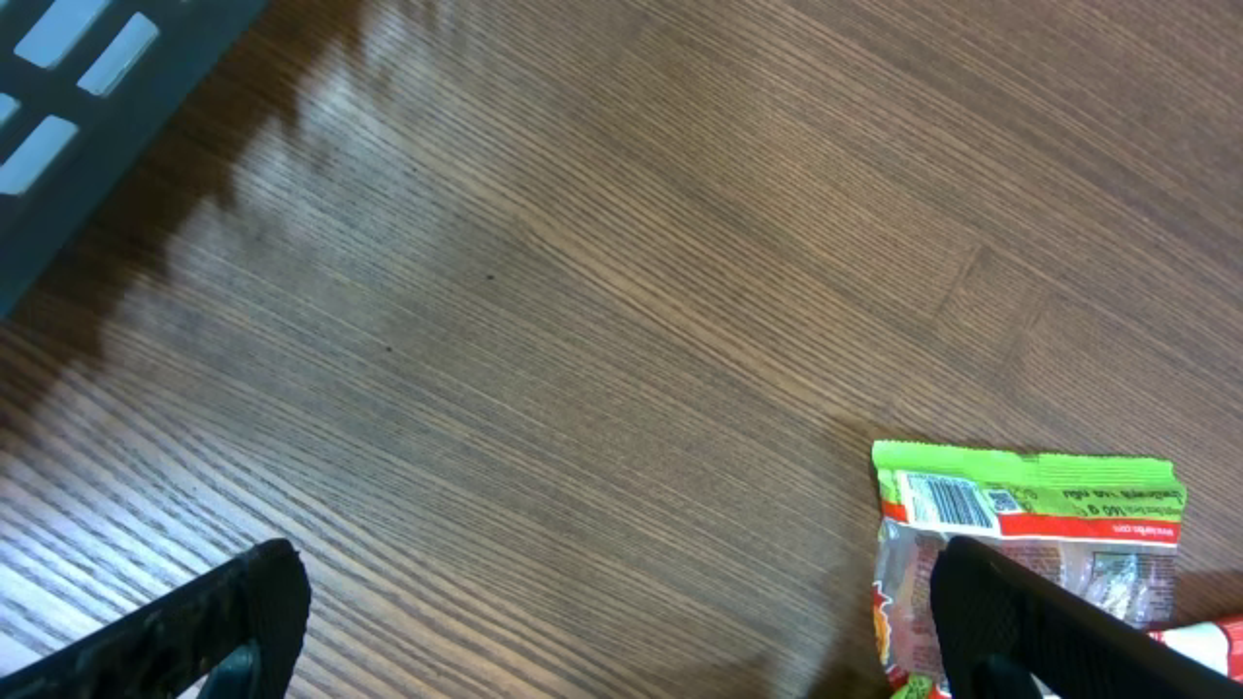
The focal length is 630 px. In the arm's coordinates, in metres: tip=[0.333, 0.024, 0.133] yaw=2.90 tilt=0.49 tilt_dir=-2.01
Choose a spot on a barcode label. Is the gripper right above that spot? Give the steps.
Barcode label: at (946, 505)
Where the gripper would land: (580, 448)
Gap right in the image ≈ 0.147 m
Gap up in the image ≈ -0.023 m
Image right, in the arm's axes = (cos(yaw), sin(yaw)) = (cos(2.90), sin(2.90)) = (-0.971, 0.239)
Image up, in the arm's axes = (-sin(yaw), cos(yaw)) = (-0.239, -0.971)
Move = gap right × image right + gap up × image up = 0.147 × (-0.971, 0.239) + (-0.023) × (-0.239, -0.971) = (-0.137, 0.057) m
Goal = tip + move = (0.333, 0.024) + (-0.137, 0.057) = (0.196, 0.081) m
Length of the move = √((-0.137)² + 0.057²) = 0.148 m
Lined up (within 0.02 m)? 0.148 ≥ 0.02, so no
